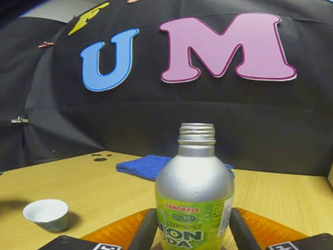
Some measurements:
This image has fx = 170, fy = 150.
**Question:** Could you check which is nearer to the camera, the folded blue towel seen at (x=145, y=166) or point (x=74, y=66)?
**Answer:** The folded blue towel seen at (x=145, y=166)

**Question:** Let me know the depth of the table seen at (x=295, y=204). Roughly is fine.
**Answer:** 21 cm

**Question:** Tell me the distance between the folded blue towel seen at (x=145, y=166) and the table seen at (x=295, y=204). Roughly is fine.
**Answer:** 40 cm

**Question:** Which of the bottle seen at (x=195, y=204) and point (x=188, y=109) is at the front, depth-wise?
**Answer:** The bottle seen at (x=195, y=204)

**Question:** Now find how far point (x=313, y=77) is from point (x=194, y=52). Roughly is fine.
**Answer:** 34 cm

